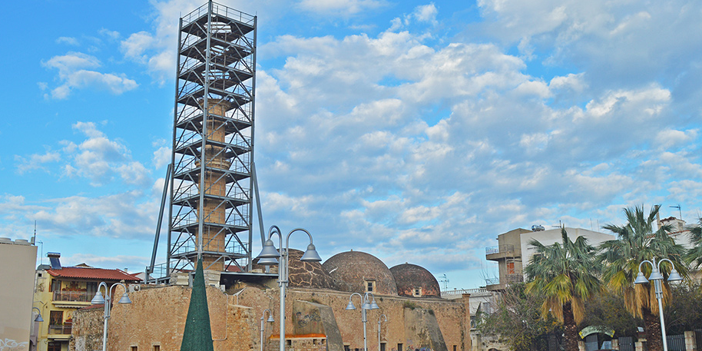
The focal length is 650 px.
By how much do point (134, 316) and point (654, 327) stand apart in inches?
1026

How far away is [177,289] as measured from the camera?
33.6 meters

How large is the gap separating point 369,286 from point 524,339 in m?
16.6

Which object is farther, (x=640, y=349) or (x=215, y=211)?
(x=215, y=211)

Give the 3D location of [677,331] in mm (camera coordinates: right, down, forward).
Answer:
(15124, 7235, 29595)

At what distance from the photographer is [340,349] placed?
127ft

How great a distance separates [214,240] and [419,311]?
1618cm

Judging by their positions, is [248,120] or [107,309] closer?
[107,309]

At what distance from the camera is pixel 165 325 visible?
33.5m

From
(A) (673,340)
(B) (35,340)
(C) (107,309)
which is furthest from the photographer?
(B) (35,340)

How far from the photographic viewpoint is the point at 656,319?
76.5 ft

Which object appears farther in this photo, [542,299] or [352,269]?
[352,269]

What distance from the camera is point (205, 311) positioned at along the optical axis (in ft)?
83.9

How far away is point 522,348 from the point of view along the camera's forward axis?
32935mm

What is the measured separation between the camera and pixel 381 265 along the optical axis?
49583 mm

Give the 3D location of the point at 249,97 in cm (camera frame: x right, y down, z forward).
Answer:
(-806, -622, 5208)

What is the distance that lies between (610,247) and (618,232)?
90 centimetres

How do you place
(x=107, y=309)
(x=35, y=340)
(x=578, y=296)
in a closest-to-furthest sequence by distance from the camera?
(x=107, y=309), (x=578, y=296), (x=35, y=340)

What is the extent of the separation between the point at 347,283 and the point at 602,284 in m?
22.5

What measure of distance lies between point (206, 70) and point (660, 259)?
1440 inches

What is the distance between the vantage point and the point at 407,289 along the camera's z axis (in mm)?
52668

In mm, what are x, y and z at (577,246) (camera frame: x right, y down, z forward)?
(9164, 2895, 26024)

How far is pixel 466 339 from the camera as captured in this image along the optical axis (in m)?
51.4
